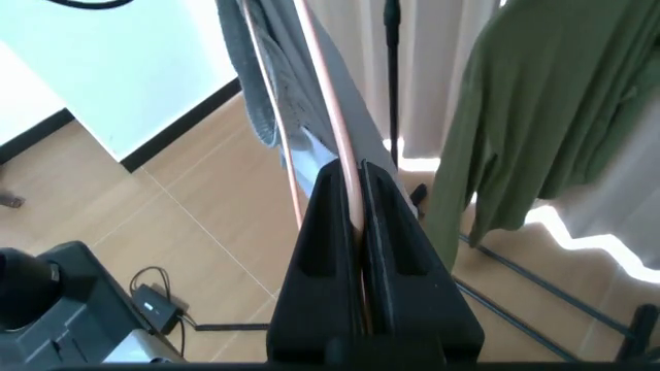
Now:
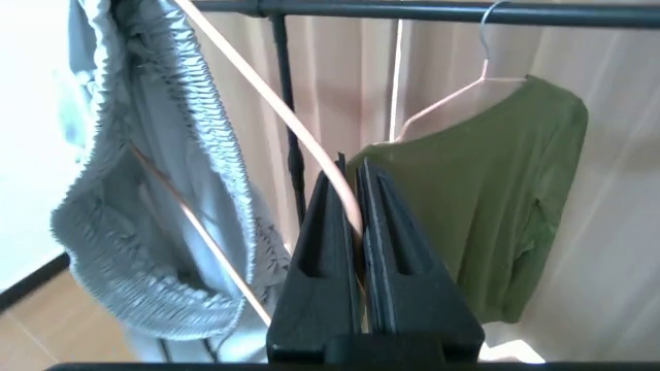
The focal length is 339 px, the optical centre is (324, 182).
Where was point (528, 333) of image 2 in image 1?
[624, 227]
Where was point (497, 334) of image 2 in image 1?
[585, 226]
